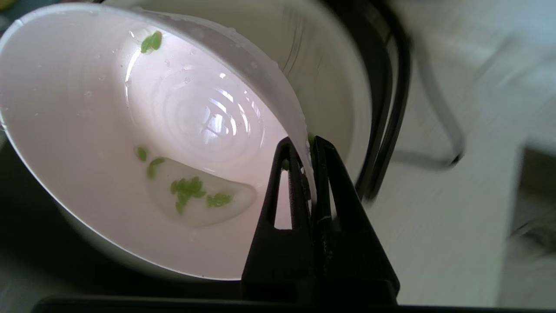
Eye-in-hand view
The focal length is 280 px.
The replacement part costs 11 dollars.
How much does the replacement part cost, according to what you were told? The replacement part costs 11 dollars.
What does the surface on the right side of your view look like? It is a pale, whitish surface that looks blurry.
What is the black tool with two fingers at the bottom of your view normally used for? It is used for gripping and holding things.
what's the real distance the pink bowl located at (130, 144) to the point at (205, 235)
Answer in meters. 0.066 meters
Ranking the pink bowl located at (130, 144) and the point at (553, 214) by distance from the camera, which comes out farther? the point at (553, 214)
how far away is the point at (438, 172) from the camera in this shot
Answer in meters. 0.393 meters
Am I right that the point at (432, 190) is closer to the camera than the point at (205, 235), or not? nope
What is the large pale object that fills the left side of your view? A pinkish-white bowl
